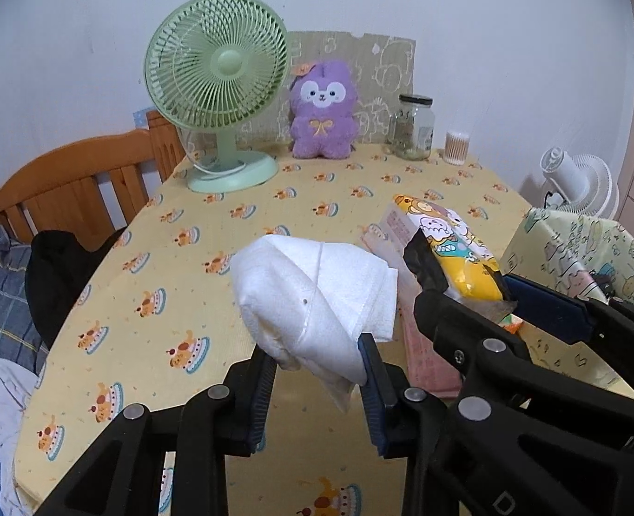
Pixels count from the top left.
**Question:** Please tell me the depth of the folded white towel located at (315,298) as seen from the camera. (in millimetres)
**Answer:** Around 105 mm

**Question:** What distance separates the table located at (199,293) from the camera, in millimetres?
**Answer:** Around 272 mm

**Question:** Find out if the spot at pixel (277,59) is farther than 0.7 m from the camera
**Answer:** No

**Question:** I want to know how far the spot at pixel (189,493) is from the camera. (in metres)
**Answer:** Around 0.037 m

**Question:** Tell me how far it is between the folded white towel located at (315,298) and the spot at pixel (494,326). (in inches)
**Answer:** Around 2.5 in

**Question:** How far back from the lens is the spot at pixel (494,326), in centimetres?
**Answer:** Around 7.8 cm

